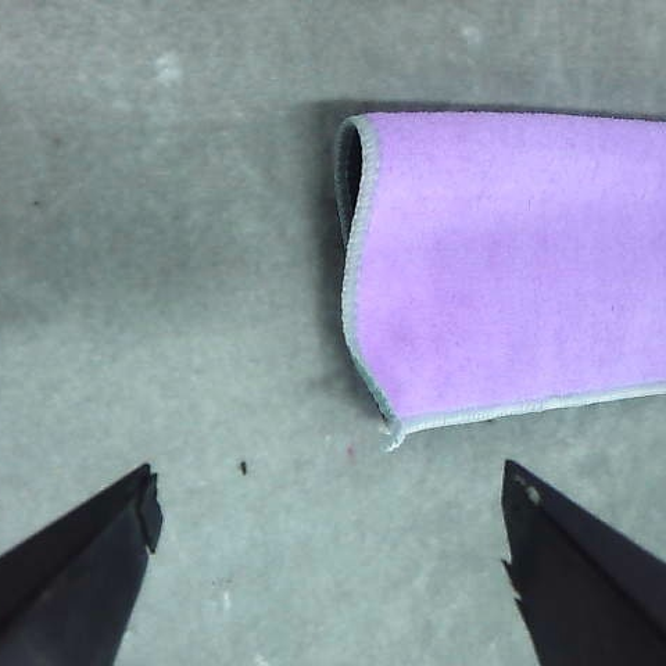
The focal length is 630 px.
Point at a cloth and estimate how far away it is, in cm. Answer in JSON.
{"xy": [536, 264], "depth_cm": 26.8}
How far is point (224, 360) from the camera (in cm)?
22.4
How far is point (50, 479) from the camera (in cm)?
20.2
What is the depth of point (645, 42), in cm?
30.2
